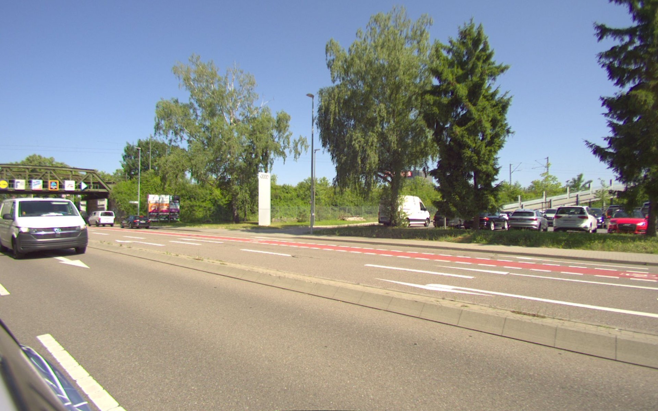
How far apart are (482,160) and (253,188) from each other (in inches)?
1049

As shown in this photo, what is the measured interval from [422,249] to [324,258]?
676 centimetres

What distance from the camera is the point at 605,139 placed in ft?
54.7

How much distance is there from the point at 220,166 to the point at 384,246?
2316cm

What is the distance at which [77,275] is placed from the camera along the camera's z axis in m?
7.85

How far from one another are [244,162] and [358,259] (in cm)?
2938

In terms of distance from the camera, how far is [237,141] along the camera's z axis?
35559 mm

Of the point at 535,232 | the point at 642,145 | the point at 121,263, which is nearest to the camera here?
the point at 121,263

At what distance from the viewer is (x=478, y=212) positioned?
740 inches

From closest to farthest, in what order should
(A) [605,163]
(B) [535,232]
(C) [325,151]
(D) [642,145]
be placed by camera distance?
(D) [642,145] → (A) [605,163] → (B) [535,232] → (C) [325,151]

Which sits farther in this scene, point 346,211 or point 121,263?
point 346,211

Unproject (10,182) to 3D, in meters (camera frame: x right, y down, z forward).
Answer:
(-47.79, -3.25, 52.17)

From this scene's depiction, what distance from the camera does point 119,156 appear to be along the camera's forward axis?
7258cm

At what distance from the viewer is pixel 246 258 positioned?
10.7m

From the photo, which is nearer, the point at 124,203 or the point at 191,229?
the point at 191,229

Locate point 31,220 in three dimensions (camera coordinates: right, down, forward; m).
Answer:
(-10.01, 0.52, 11.71)

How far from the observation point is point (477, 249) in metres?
15.4

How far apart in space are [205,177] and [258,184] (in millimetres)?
6199

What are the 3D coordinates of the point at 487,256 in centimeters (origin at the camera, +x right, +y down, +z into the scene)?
(645, 200, 1350)

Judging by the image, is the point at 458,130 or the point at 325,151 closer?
the point at 458,130

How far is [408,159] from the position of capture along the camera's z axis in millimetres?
24178

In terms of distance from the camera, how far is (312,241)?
2047cm

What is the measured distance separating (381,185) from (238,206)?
1873 cm
